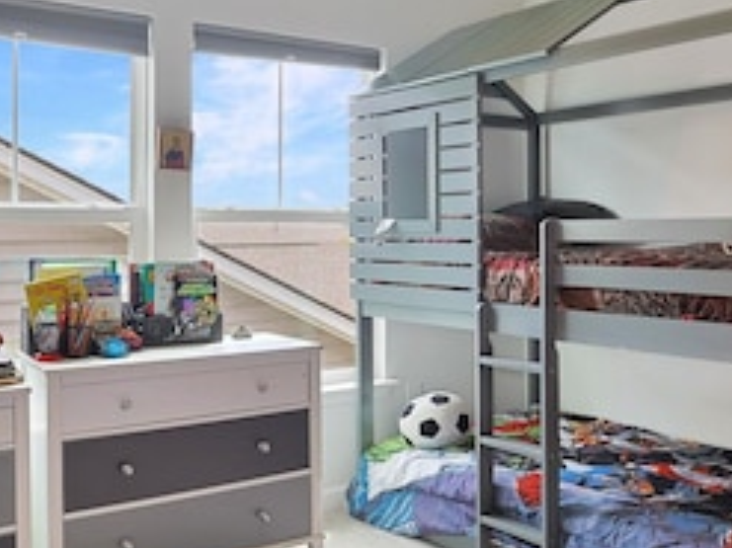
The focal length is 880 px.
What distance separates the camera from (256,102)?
3553 millimetres

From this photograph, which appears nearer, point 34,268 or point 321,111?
point 34,268

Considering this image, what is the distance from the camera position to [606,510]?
2616 millimetres

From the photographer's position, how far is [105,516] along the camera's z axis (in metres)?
2.63

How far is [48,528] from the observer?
8.39ft

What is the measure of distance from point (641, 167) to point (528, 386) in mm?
1150

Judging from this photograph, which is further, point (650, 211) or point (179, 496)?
point (650, 211)

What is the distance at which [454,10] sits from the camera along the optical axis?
3868 millimetres

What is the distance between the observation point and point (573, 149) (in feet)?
12.6

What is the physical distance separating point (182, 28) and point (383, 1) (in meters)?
0.89

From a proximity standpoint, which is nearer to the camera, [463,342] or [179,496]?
[179,496]

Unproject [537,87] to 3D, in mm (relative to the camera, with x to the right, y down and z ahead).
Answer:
(796, -857, 3897)

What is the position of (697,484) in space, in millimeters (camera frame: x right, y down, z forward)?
(1096, 686, 2809)

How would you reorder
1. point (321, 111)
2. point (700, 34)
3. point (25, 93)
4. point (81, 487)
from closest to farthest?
point (700, 34)
point (81, 487)
point (25, 93)
point (321, 111)

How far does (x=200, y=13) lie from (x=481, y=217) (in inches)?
51.8

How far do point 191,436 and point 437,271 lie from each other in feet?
3.16

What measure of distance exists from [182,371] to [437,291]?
2.92 feet

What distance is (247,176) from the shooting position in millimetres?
3529

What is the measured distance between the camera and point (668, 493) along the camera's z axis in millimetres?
2744

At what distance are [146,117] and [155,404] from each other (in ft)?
3.72

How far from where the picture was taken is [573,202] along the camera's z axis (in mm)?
3550

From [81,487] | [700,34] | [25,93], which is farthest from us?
[25,93]

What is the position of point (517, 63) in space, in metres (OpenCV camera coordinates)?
(0.50, -0.68, 2.75)
